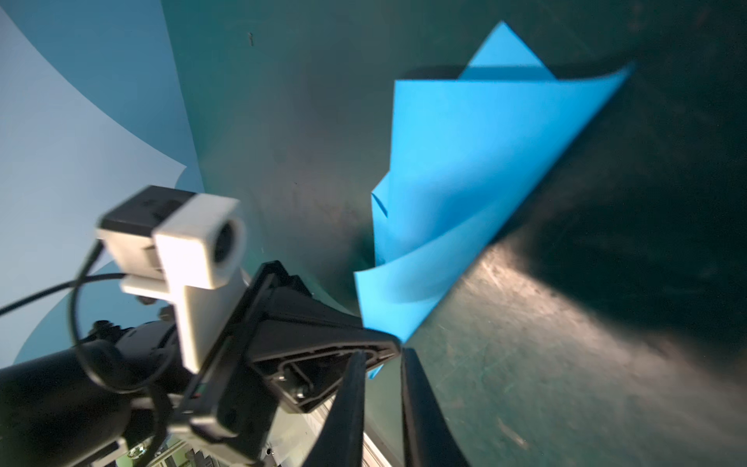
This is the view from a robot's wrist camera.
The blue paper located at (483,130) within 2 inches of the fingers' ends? no
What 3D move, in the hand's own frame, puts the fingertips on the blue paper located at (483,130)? right 1.6 inches; up 2.8 inches; forward 1.5 inches
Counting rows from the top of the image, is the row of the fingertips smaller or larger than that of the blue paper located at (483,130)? larger
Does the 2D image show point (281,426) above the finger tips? no
